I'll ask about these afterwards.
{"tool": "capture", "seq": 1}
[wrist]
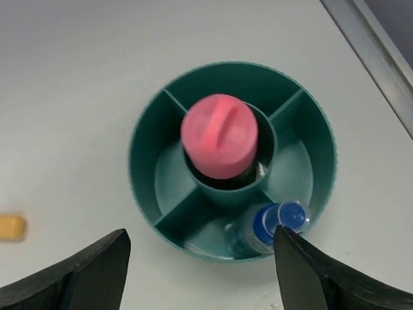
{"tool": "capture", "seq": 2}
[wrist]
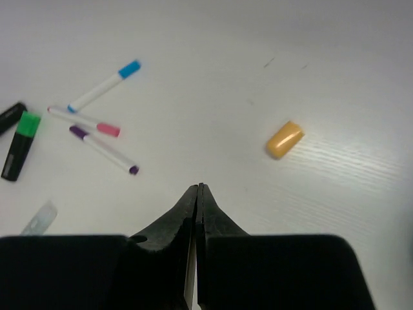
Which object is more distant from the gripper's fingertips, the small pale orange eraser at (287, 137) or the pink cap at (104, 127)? The pink cap.
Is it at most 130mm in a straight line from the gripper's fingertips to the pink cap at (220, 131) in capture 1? Yes.
